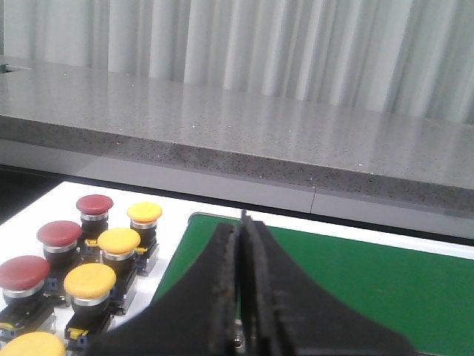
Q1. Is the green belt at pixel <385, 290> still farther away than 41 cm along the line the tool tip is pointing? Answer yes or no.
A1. no

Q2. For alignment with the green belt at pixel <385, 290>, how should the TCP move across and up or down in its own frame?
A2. right: 13.7 cm, then down: 15.3 cm

